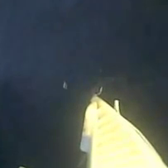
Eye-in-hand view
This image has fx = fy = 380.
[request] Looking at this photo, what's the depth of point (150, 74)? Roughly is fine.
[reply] 6 in
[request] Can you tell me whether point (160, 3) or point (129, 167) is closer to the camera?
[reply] point (129, 167)
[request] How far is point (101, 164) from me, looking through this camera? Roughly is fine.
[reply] 4 in
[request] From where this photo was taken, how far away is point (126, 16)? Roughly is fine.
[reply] 6 in
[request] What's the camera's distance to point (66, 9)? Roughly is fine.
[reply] 6 in
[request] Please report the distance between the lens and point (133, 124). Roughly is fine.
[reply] 6 in
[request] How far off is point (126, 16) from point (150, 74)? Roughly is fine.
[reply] 1 in
